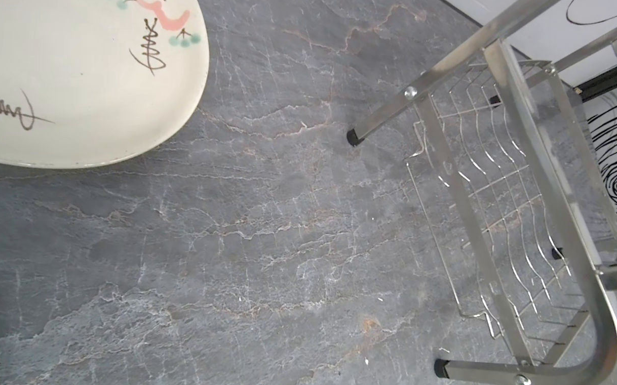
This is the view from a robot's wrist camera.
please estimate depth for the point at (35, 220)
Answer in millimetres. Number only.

189

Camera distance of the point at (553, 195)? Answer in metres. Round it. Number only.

0.22

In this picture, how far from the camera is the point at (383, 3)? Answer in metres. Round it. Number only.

0.45

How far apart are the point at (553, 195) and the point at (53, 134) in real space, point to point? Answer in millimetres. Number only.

305

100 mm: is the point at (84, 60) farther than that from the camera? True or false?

True.

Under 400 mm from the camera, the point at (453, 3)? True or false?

False.

